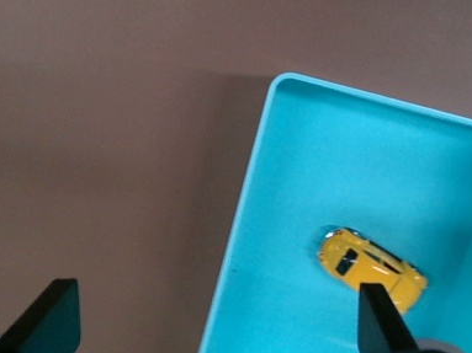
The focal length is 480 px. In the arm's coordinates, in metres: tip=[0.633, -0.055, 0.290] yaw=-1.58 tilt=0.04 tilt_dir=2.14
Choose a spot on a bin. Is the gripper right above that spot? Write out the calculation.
Bin: at (263, 228)
Going straight down, the gripper lands at: (250, 139)
Gap right in the picture ≈ 0.010 m
Gap up in the picture ≈ -0.089 m
Picture right, in the arm's axes = (cos(yaw), sin(yaw)) = (cos(-1.58), sin(-1.58)) = (-0.009, -1.000)
Picture up, in the arm's axes = (-sin(yaw), cos(yaw)) = (1.000, -0.009)
Move = gap right × picture right + gap up × picture up = 0.010 × (-0.009, -1.000) + (-0.089) × (1.000, -0.009) = (-0.089, -0.009) m
Target = tip + move = (0.633, -0.055) + (-0.089, -0.009) = (0.544, -0.064) m
Distance to move = √((-0.089)² + (-0.009)²) = 0.089 m
Lined up (within 0.02 m)? 0.089 ≥ 0.02, so no
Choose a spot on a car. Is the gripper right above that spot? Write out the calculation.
Car: at (374, 267)
Going straight down, the gripper lands at: (250, 139)
Gap right in the picture ≈ 0.113 m
Gap up in the picture ≈ -0.116 m
Picture right, in the arm's axes = (cos(yaw), sin(yaw)) = (cos(-1.58), sin(-1.58)) = (-0.009, -1.000)
Picture up, in the arm's axes = (-sin(yaw), cos(yaw)) = (1.000, -0.009)
Move = gap right × picture right + gap up × picture up = 0.113 × (-0.009, -1.000) + (-0.116) × (1.000, -0.009) = (-0.117, -0.112) m
Target = tip + move = (0.633, -0.055) + (-0.117, -0.112) = (0.516, -0.167) m
Distance to move = √((-0.117)² + (-0.112)²) = 0.162 m
Lined up (within 0.02 m)? 0.162 ≥ 0.02, so no
